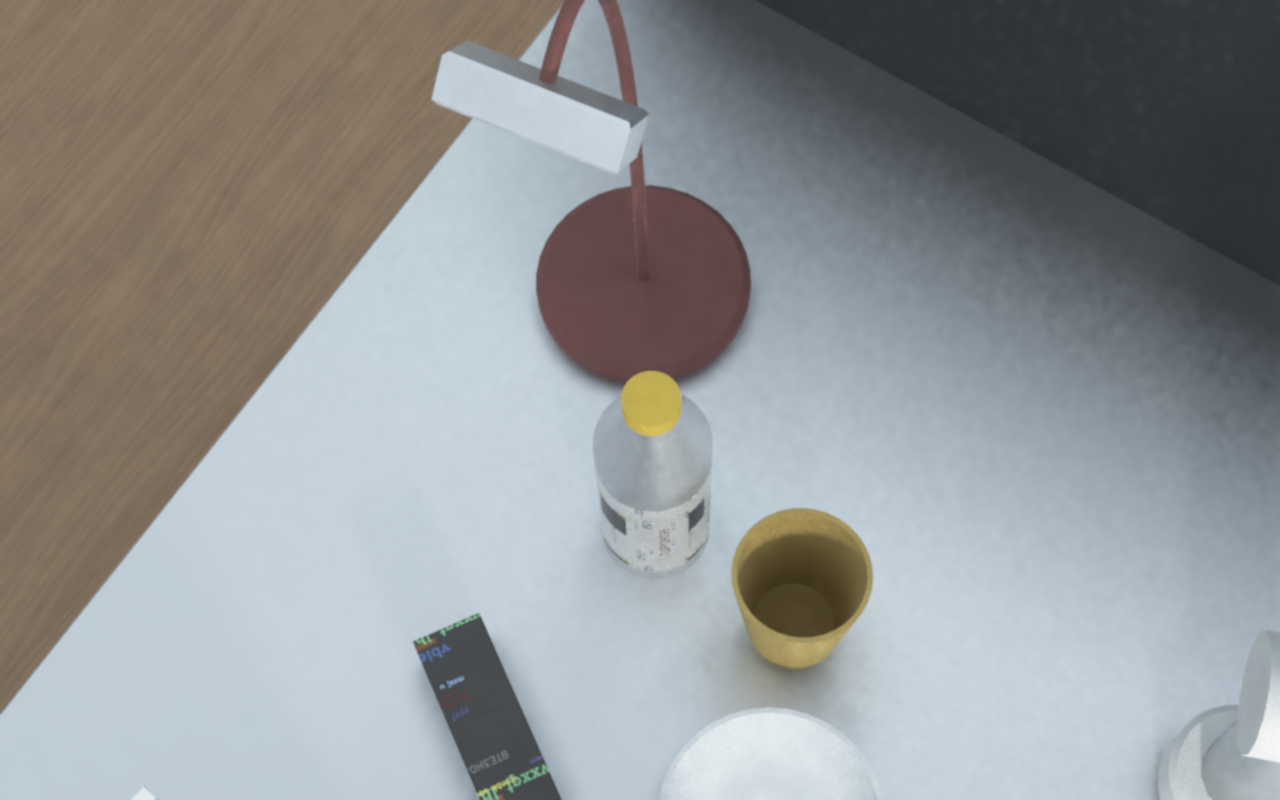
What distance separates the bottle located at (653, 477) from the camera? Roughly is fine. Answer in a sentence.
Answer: From where the picture was taken, the bottle located at (653, 477) is about 1.06 meters away.
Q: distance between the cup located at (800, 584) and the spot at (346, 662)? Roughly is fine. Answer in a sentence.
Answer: The actual distance between the cup located at (800, 584) and the spot at (346, 662) is close to 0.26 meters.
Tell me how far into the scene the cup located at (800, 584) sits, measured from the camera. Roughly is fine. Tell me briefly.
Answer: The cup located at (800, 584) sits 1.19 meters from the camera.
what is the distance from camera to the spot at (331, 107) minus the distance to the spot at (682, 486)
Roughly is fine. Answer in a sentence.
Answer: Along the depth axis, the spot at (331, 107) lies beyond the spot at (682, 486) by 1.00 meters.
